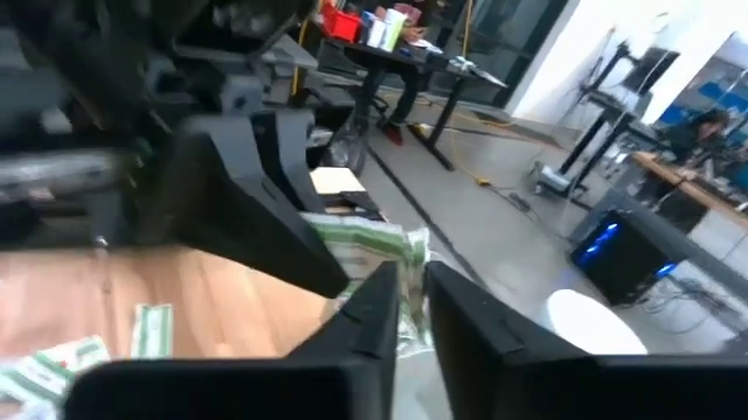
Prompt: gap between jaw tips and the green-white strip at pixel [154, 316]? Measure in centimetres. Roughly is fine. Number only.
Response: 42

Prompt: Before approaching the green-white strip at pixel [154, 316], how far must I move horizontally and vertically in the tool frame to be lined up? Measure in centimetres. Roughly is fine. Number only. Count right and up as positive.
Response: (-26, -20)

